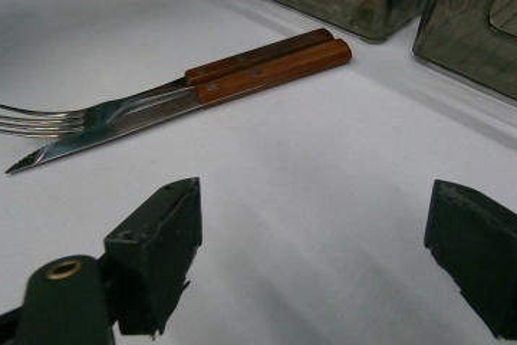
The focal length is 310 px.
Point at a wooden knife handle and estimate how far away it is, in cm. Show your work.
Pixel: (207, 72)
Edge pixels: (185, 79), (330, 33)
Size in the image = √((330 − 185)² + (79 − 33)²) = 152 px
Actual size ≈ 9.6 cm
Depth = focal length × actual size / size in the image = 310 × 9.6 / 152 = 19.6 cm
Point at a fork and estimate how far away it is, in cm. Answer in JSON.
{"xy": [45, 125], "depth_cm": 18.4}
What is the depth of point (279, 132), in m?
0.166
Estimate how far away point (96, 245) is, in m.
0.135
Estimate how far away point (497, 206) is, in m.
0.077
